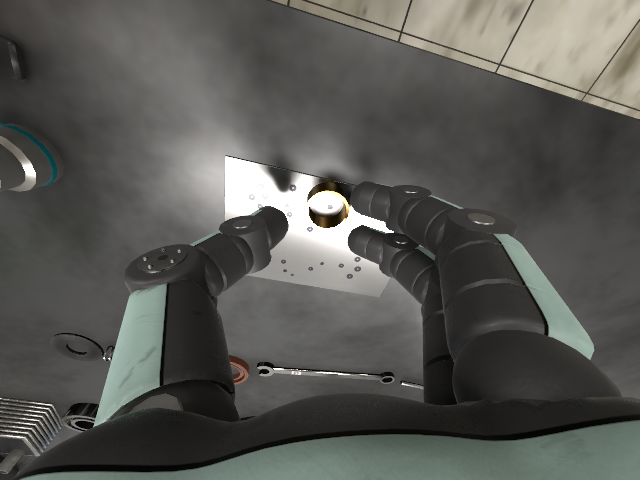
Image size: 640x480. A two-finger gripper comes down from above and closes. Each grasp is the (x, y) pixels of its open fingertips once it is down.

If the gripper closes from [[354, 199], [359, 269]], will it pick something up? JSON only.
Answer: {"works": false, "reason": "finger_hits_object"}

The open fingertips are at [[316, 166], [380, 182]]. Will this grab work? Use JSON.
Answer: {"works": false, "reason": "slips"}

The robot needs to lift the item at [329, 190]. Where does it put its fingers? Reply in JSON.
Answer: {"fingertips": [[293, 206], [360, 199]]}

